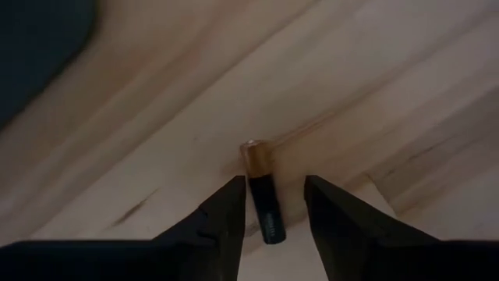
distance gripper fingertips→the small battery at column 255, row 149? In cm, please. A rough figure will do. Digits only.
2

